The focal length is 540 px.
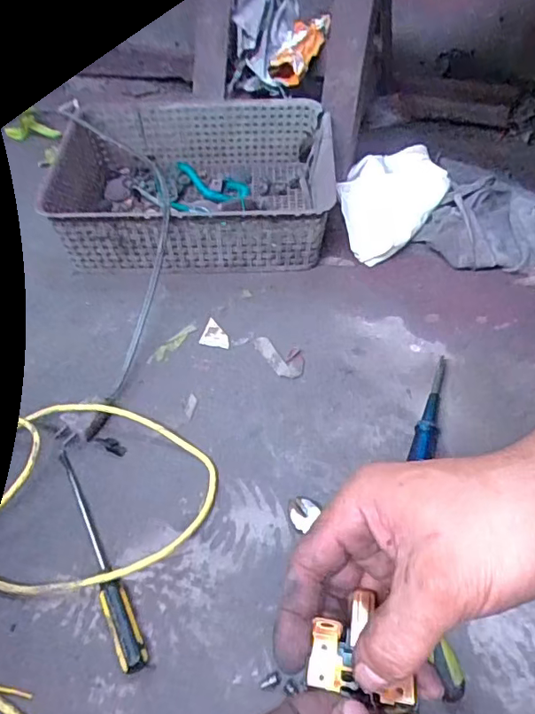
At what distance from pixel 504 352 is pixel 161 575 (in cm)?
42.0

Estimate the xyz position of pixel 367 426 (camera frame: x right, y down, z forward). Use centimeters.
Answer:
(9.8, 6.9, 53.4)

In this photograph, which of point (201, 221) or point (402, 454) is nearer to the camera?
point (402, 454)

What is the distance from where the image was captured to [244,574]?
44.7cm

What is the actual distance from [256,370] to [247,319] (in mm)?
73

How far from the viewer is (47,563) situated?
0.460 meters

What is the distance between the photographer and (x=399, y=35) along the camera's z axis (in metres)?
0.785

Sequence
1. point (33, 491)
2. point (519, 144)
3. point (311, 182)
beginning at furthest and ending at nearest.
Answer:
point (519, 144) → point (311, 182) → point (33, 491)

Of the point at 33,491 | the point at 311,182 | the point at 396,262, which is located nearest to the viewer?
the point at 33,491

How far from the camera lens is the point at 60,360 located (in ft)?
1.985

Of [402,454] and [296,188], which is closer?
[402,454]

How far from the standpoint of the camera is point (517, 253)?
26.66 inches

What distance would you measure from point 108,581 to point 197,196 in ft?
1.741

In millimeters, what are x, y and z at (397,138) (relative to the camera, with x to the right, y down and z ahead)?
(203, -342, 848)

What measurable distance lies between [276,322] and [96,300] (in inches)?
8.82

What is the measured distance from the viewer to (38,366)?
599mm

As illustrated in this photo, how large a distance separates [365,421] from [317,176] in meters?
0.363

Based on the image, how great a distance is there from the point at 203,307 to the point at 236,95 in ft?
1.116

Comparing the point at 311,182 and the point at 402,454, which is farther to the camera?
the point at 311,182

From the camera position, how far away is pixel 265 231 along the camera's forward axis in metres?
0.630

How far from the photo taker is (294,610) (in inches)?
9.22

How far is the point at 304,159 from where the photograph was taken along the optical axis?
79.3 centimetres

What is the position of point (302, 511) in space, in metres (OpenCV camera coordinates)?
(0.030, 0.132, 0.463)
